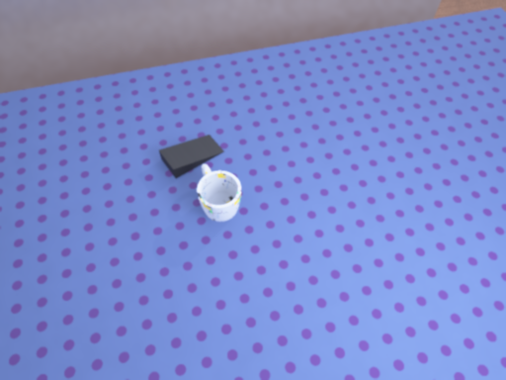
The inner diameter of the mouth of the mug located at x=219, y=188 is 7 centimetres.
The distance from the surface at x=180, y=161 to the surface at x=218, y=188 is 9 centimetres.
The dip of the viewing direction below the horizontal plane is 57 degrees.
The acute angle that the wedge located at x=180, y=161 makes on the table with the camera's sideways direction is 36 degrees.
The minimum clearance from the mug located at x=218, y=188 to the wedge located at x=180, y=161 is 3 centimetres.
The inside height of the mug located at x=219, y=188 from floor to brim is 5 centimetres.
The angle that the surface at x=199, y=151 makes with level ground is 16 degrees.
